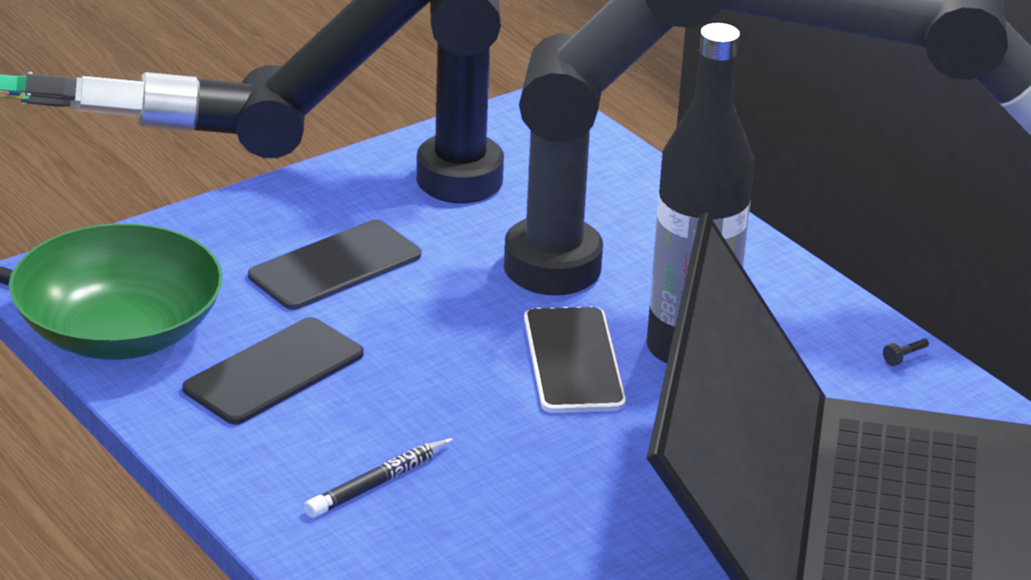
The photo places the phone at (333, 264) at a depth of 2.16 m.
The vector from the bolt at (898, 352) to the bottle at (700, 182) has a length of 0.25 m.
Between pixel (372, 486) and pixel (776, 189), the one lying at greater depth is pixel (776, 189).
